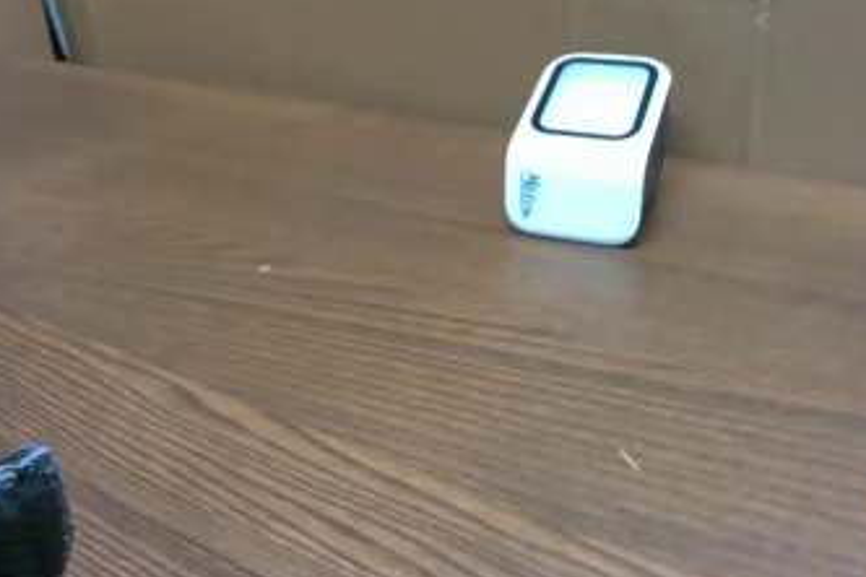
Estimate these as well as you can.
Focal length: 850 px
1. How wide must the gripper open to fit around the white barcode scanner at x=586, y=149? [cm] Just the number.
9.5
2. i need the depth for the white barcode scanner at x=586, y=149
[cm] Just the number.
52.3
